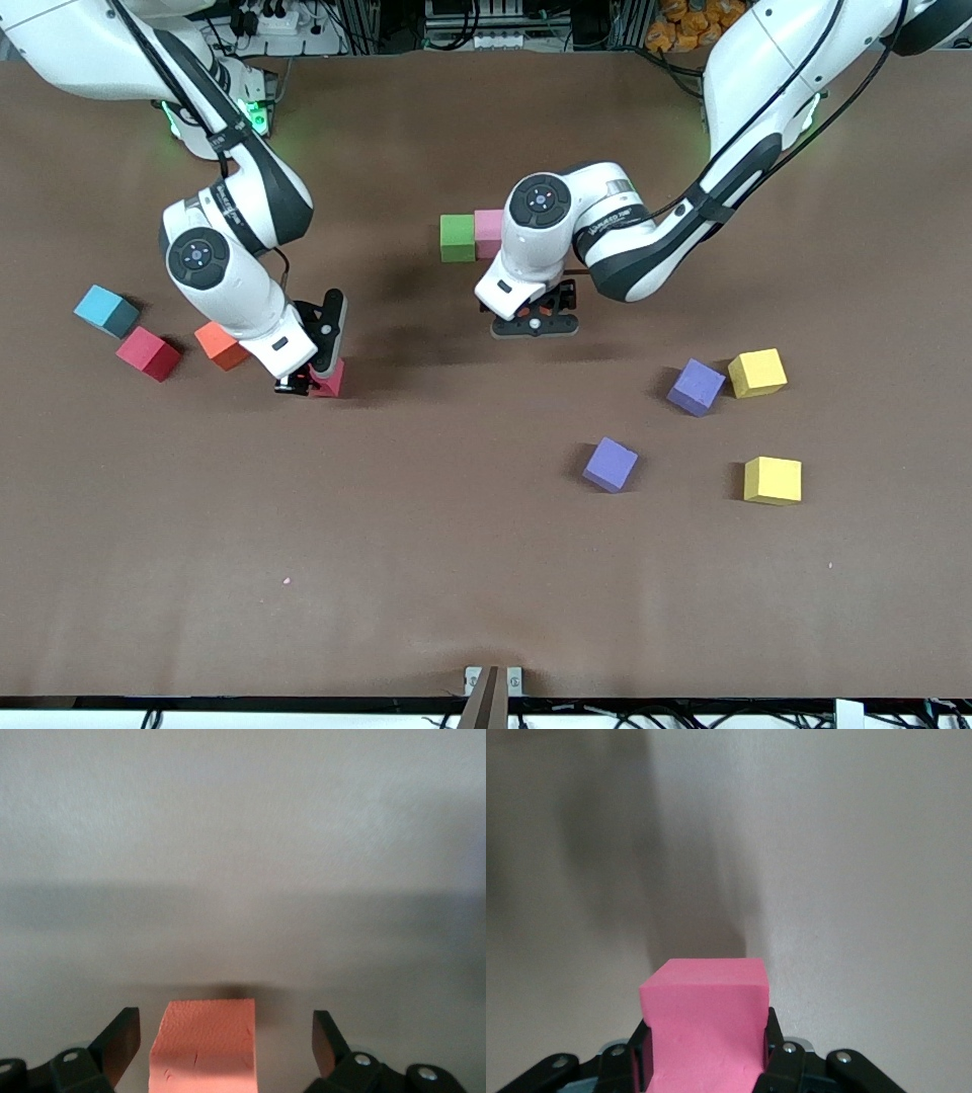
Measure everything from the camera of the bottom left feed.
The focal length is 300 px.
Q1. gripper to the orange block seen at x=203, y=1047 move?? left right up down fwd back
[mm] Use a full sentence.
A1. The arm brings its fingertips to the orange block seen at x=203, y=1047 by translating the gripper 11 mm to the left, 5 mm down and 15 mm back.

